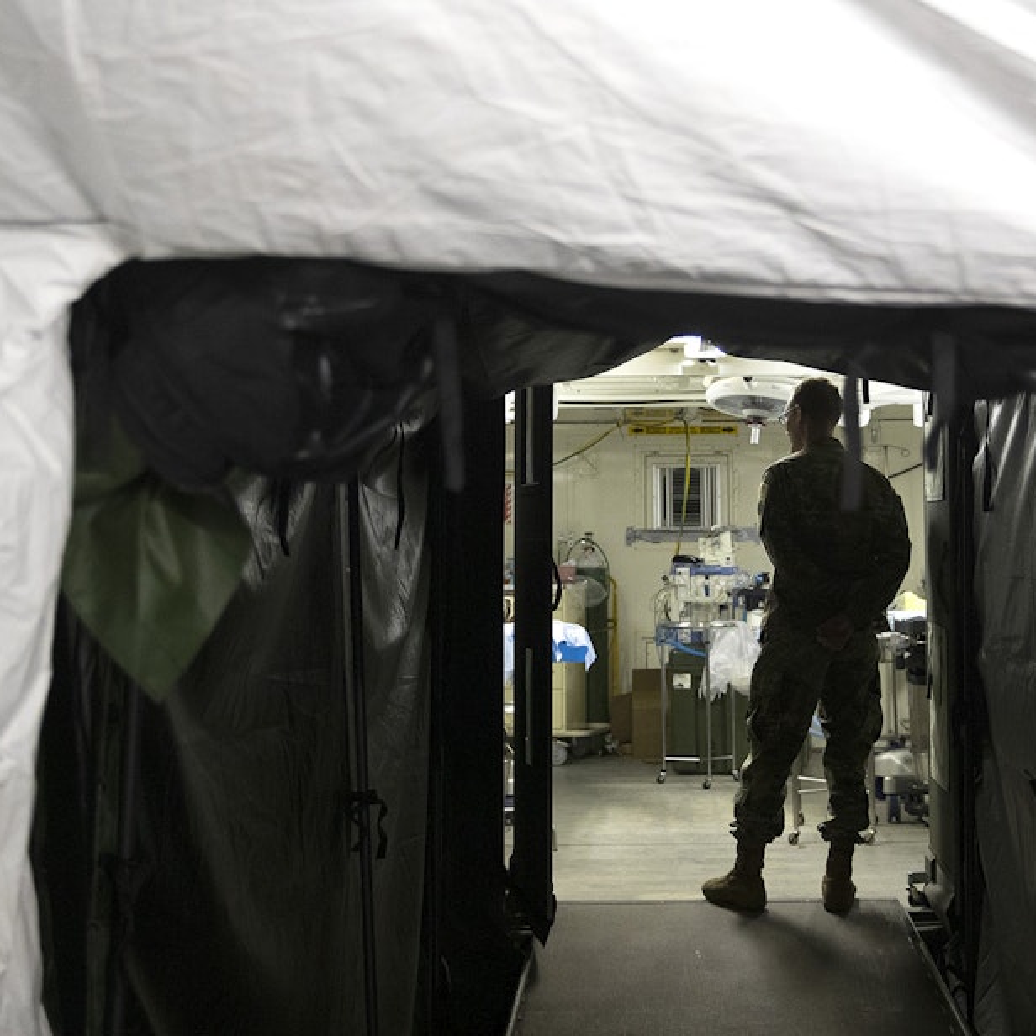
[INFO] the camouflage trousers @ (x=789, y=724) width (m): 0.449
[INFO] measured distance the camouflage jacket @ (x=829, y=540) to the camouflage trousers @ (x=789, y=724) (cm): 66.6
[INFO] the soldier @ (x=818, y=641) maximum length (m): 1.831
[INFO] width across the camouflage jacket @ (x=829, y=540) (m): 0.487
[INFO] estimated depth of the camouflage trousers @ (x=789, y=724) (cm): 471.4
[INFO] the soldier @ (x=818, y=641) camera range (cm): 471.2
